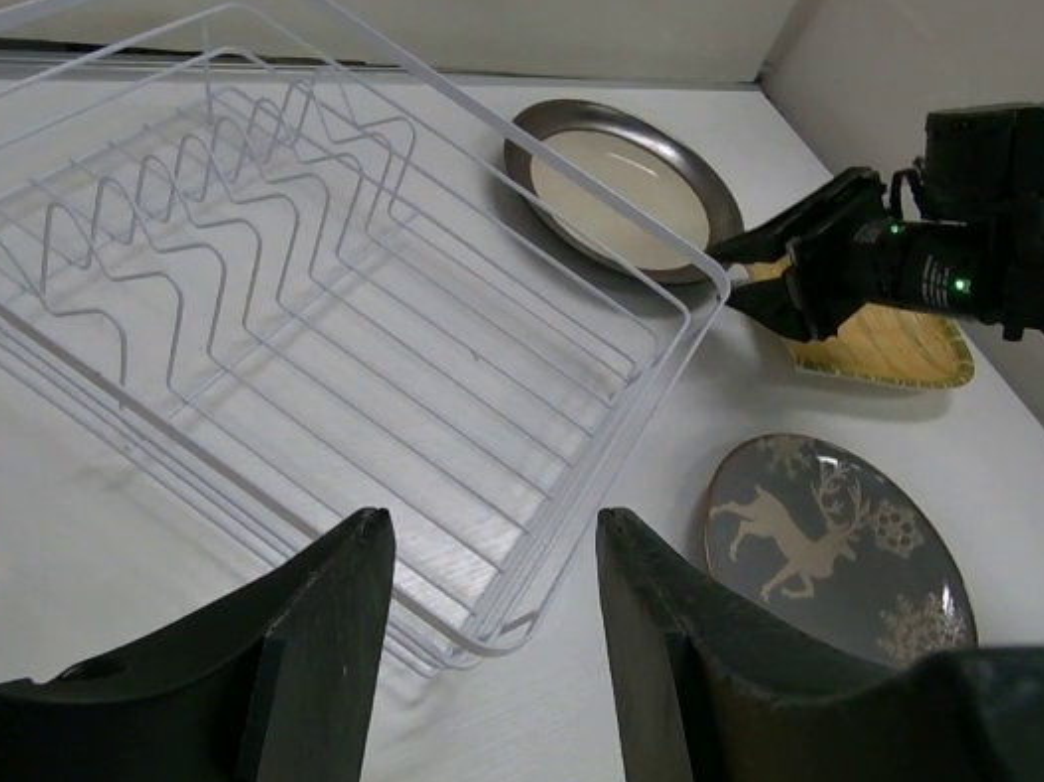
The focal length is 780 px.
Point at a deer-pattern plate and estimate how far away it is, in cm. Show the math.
Pixel: (814, 534)
Edges: (715, 477), (974, 625)
Size in pixels = √((974 - 715)² + (625 - 477)²) = 298 px
Real size ≈ 20.8 cm
Depth = focal length · real size / size in pixels = 780 · 20.8 / 298 = 54.4 cm
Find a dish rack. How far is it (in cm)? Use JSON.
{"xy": [245, 257], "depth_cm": 51.4}
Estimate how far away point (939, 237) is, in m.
0.456
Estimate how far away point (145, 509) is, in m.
0.401
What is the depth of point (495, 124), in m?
0.506
